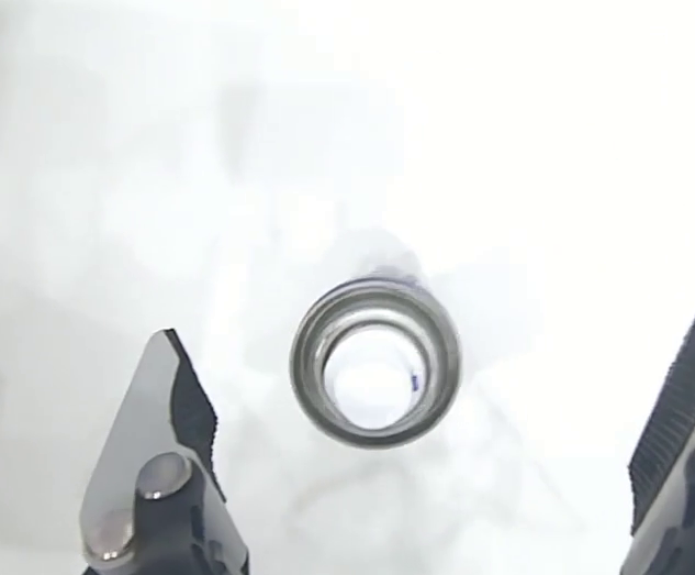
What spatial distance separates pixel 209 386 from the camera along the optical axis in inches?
9.46

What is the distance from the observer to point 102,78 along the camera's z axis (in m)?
0.228

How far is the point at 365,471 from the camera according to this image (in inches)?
9.37

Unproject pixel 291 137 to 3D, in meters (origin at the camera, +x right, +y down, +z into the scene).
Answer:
(-0.024, -0.059, 0.224)

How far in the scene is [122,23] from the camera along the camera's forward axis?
0.736 feet

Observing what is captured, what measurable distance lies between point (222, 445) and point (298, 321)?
0.063 meters

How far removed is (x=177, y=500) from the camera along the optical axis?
0.272 feet

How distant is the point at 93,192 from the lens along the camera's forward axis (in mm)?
234

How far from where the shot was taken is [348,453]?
9.35 inches

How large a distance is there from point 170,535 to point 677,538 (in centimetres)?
6.9

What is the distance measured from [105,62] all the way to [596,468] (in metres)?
0.270

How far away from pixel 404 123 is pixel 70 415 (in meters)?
0.184

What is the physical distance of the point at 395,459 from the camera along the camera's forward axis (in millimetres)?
236

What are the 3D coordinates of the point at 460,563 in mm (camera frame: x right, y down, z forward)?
(49, 129, 240)

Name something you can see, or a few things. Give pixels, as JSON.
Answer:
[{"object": "metal ring", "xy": [378, 377]}]
